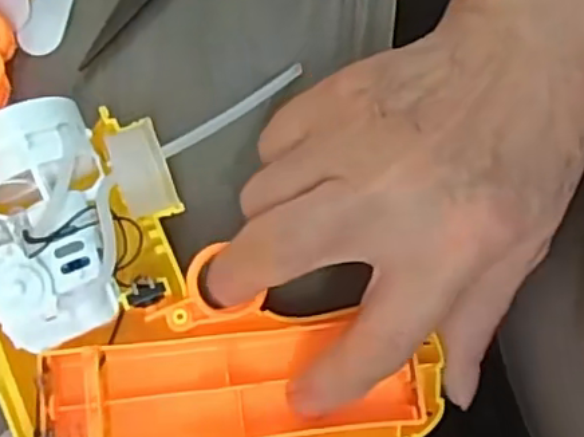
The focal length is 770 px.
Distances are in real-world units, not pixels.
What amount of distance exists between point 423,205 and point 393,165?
13 mm

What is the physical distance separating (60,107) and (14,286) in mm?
55

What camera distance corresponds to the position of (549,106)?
220mm

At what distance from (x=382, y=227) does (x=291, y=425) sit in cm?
7.1

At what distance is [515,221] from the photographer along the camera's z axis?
20.7 centimetres

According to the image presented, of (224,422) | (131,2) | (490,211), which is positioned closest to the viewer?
(490,211)

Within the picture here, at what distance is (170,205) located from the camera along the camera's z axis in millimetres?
237

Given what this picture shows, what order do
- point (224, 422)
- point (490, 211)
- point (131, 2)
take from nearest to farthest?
point (490, 211), point (224, 422), point (131, 2)

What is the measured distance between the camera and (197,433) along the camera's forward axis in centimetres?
23.1

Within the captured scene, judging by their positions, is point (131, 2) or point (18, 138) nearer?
point (18, 138)

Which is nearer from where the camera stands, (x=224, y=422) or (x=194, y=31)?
(x=224, y=422)

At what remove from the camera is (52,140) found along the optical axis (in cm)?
22.2

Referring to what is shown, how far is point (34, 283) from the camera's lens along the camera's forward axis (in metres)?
0.219

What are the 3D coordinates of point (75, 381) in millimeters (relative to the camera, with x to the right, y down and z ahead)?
(-67, 50, 235)

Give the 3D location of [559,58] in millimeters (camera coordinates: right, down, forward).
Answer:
(77, -46, 224)

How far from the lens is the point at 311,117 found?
0.754 feet

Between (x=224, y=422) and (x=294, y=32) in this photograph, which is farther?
(x=294, y=32)

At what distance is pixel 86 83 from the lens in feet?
0.873

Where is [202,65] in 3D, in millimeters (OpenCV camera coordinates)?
(-31, -54, 267)

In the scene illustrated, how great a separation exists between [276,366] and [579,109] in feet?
0.384

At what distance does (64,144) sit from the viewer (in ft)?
0.734

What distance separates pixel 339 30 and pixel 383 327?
110 millimetres

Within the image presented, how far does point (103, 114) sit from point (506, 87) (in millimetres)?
123
